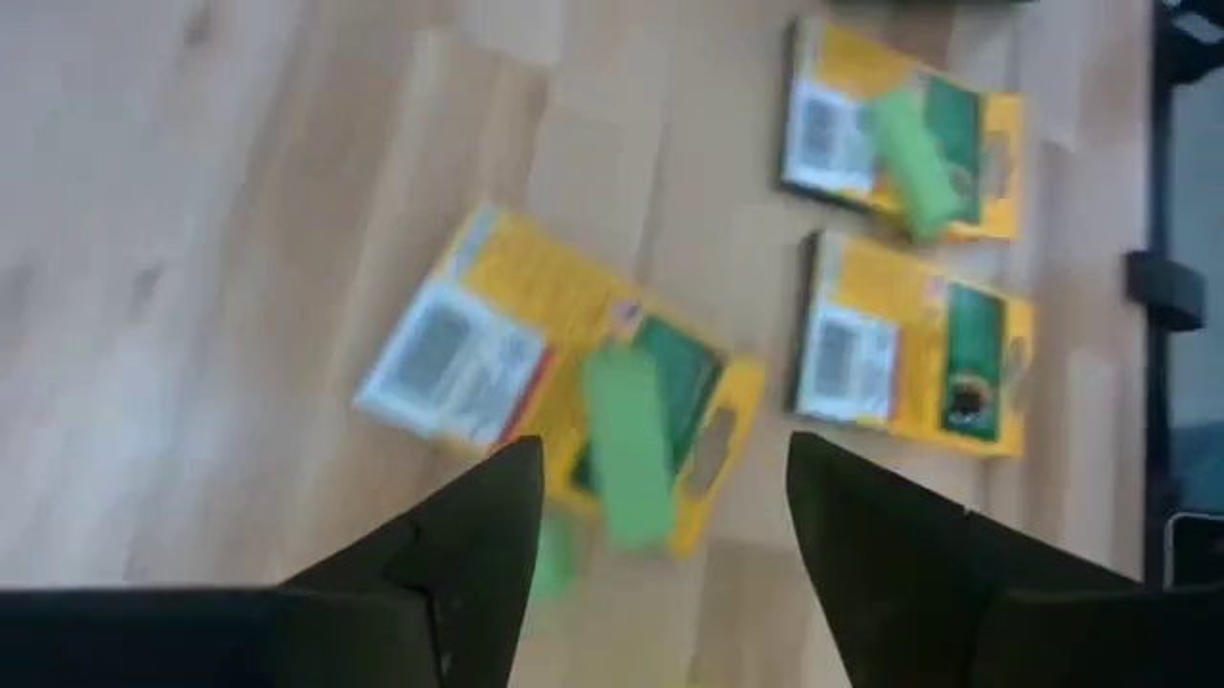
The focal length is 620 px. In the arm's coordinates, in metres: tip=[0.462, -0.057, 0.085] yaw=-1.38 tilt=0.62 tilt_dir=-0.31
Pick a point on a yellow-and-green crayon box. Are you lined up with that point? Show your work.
Yellow-and-green crayon box: pixel (469, 354)
Spot straight below the gripper: (559, 462)
Error right in the picture ≈ -0.028 m
Error up in the picture ≈ 0.032 m
Picture right, in the arm's axes = (cos(yaw), sin(yaw)) = (cos(-1.38), sin(-1.38)) = (0.190, -0.982)
Picture up, in the arm's axes = (-sin(yaw), cos(yaw)) = (0.982, 0.190)
Move = error right × picture right + error up × picture up = -0.028 × (0.190, -0.982) + 0.032 × (0.982, 0.190) = (0.026, 0.034) m
Target = tip + move = (0.462, -0.057) + (0.026, 0.034) = (0.488, -0.023) m
Length of the move = √(0.026² + 0.034²) = 0.043 m
Lined up (within 0.02 m)? 0.043 ≥ 0.02, so no
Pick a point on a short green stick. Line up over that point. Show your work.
Short green stick: pixel (626, 450)
Spot straight below the gripper: (559, 462)
Error right in the picture ≈ 0.019 m
Error up in the picture ≈ 0.003 m
Picture right, in the arm's axes = (cos(yaw), sin(yaw)) = (cos(-1.38), sin(-1.38)) = (0.190, -0.982)
Picture up, in the arm's axes = (-sin(yaw), cos(yaw)) = (0.982, 0.190)
Move = error right × picture right + error up × picture up = 0.019 × (0.190, -0.982) + 0.003 × (0.982, 0.190) = (0.007, -0.018) m
Target = tip + move = (0.462, -0.057) + (0.007, -0.018) = (0.469, -0.075) m
Length of the move = √(0.007² + (-0.018)²) = 0.019 m
Already lined up (within 0.02 m)? 0.019 < 0.02, so yes
